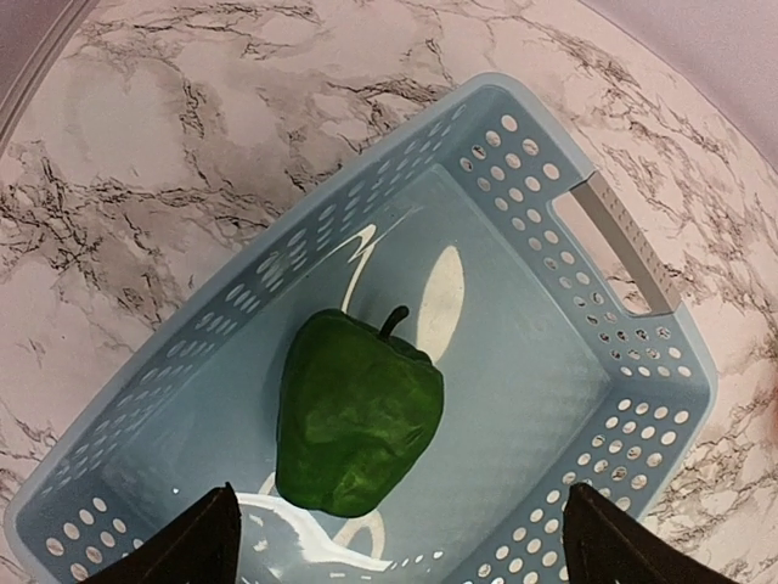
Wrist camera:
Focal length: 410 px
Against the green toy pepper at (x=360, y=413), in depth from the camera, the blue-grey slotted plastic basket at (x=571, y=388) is farther.
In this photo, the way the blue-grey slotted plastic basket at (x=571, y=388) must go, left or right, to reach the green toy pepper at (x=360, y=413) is left.
